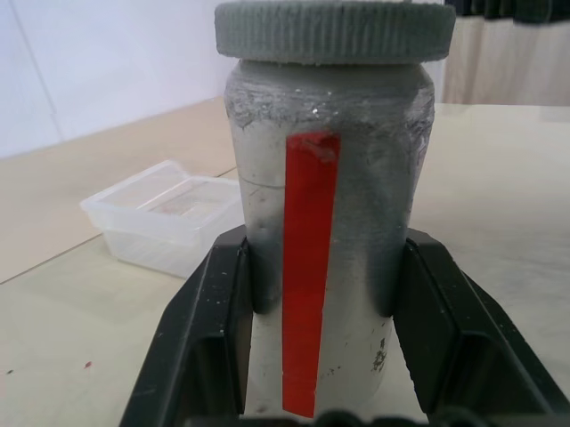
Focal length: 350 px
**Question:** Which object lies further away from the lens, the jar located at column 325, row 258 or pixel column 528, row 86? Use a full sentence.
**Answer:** Seen from the camera, of the jar located at column 325, row 258 and pixel column 528, row 86 the further one is pixel column 528, row 86.

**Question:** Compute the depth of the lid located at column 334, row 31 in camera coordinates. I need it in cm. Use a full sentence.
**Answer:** The distance between the lens and the lid located at column 334, row 31 is 5.5 centimeters.

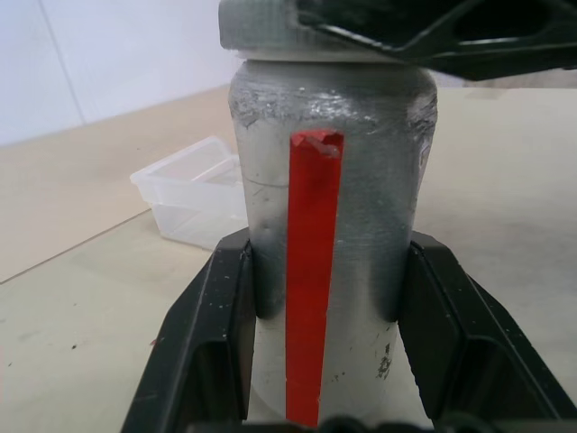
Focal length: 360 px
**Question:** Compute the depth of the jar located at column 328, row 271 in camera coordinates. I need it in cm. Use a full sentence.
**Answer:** The distance between the lens and the jar located at column 328, row 271 is 7.1 centimeters.

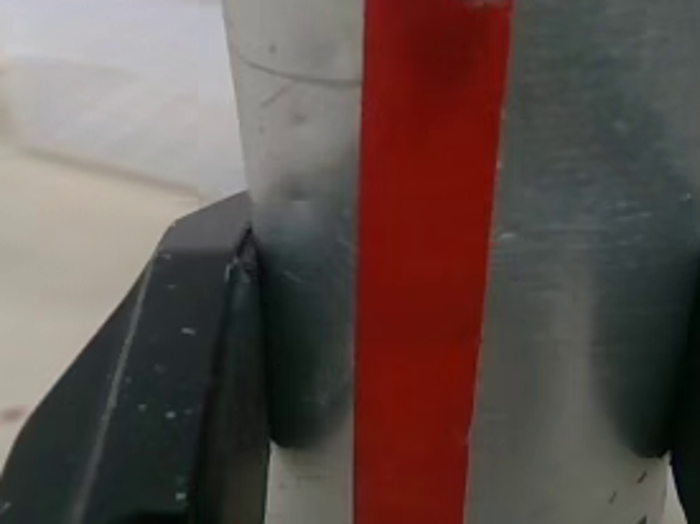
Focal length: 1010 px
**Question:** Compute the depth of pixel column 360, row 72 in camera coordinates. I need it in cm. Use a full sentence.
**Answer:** The distance between the lens and pixel column 360, row 72 is 6.6 centimeters.

